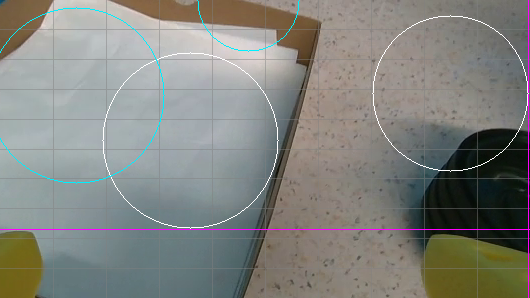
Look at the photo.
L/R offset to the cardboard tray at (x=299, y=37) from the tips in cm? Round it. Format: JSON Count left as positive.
{"left_cm": -5}
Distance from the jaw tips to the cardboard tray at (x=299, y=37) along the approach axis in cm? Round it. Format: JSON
{"value_cm": 20}
